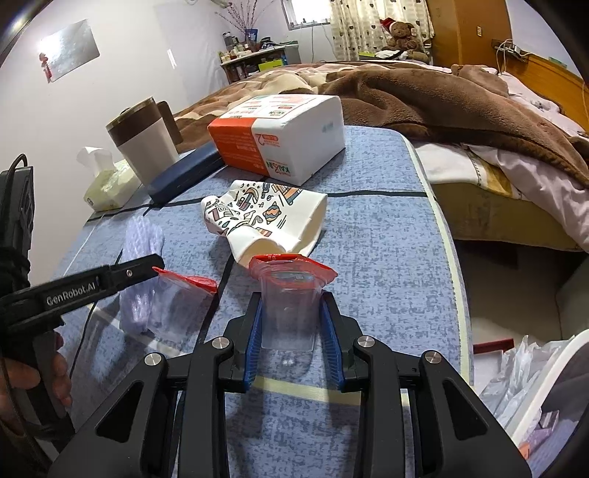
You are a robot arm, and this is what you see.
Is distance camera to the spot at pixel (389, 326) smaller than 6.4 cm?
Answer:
nope
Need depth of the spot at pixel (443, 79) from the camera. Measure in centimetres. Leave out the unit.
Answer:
30.7
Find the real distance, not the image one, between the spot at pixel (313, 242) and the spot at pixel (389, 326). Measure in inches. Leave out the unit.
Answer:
3.0
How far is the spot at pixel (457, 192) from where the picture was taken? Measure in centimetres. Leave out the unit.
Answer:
34.8
